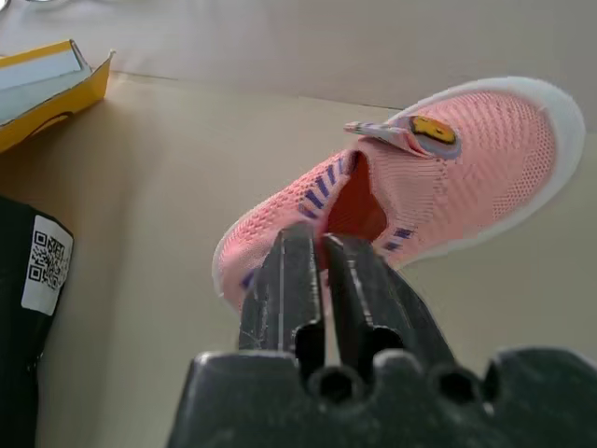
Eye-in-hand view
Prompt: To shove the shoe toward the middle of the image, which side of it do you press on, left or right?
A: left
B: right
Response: B

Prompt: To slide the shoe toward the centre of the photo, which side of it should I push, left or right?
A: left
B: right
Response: B

